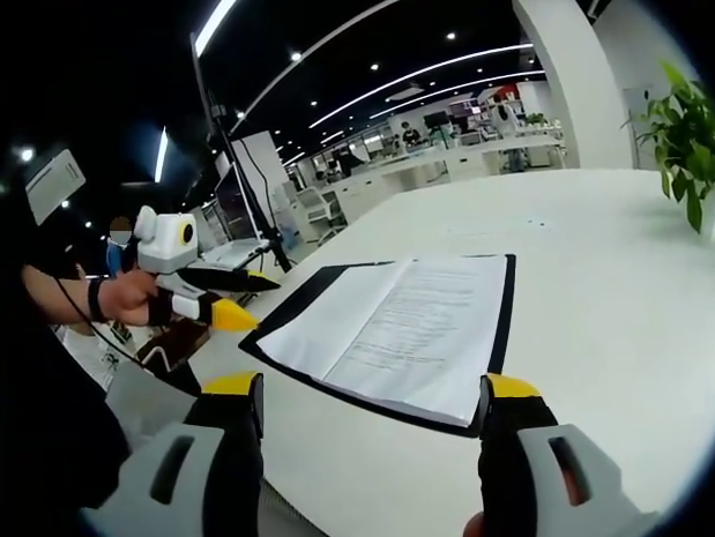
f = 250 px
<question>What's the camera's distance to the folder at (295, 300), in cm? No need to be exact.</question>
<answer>Approx. 56 centimetres</answer>
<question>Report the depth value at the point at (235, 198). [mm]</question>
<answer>Approx. 639 millimetres</answer>
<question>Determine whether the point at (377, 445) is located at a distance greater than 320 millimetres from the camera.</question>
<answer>No</answer>
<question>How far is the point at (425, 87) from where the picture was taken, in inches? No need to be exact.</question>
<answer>Approx. 195 inches</answer>
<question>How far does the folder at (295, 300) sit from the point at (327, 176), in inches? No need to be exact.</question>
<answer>Approx. 198 inches</answer>
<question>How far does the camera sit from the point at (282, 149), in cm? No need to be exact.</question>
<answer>Approx. 495 centimetres</answer>
